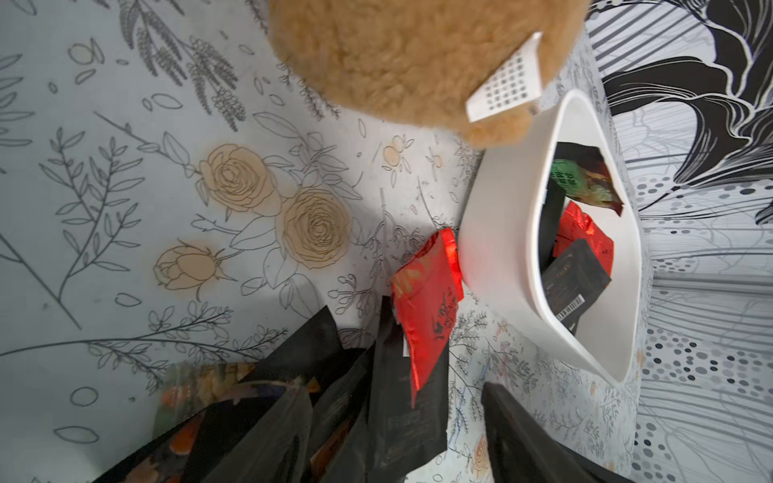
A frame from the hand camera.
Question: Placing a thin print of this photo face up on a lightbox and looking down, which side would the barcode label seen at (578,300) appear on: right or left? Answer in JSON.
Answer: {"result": "right"}

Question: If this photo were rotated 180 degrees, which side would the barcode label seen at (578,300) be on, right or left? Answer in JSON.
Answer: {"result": "left"}

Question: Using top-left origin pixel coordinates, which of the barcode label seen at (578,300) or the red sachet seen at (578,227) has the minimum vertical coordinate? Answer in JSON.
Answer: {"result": "the red sachet"}

